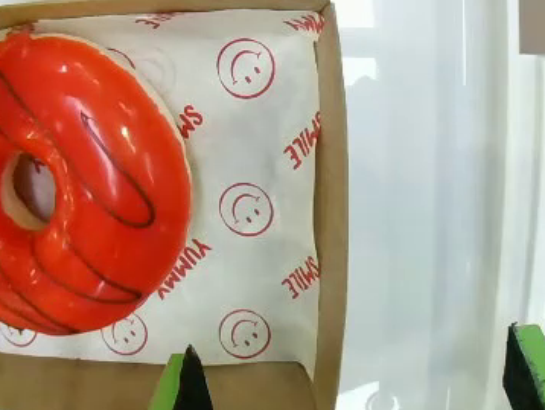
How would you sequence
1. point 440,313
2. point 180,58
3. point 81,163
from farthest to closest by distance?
point 440,313 > point 180,58 > point 81,163

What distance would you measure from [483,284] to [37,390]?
160 millimetres

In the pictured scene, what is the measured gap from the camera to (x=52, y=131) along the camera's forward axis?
137 millimetres

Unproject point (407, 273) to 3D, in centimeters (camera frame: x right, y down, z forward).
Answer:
(4.4, 2.3, 17.6)

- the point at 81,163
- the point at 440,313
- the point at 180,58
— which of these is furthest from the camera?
the point at 440,313

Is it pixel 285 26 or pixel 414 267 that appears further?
pixel 414 267

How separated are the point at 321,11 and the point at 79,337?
140 mm

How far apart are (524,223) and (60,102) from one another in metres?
0.13

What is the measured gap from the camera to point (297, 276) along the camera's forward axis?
176 millimetres

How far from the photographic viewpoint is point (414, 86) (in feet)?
0.52

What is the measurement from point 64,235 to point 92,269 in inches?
0.46

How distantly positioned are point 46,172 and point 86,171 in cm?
3.9

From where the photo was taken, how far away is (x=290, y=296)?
179 mm

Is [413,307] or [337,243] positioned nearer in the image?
[337,243]

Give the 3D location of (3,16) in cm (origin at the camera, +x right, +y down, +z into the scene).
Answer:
(-7.8, -5.3, 14.0)

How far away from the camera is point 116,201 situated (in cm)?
13.9

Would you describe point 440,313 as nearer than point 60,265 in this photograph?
No

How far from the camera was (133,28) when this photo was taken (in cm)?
15.0

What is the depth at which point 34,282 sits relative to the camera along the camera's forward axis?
145 mm

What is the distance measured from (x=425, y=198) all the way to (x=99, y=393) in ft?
0.42

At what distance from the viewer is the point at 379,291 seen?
177mm

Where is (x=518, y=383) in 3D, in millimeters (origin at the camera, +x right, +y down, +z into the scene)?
(60, 44, 122)

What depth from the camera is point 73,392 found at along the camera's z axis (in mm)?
181
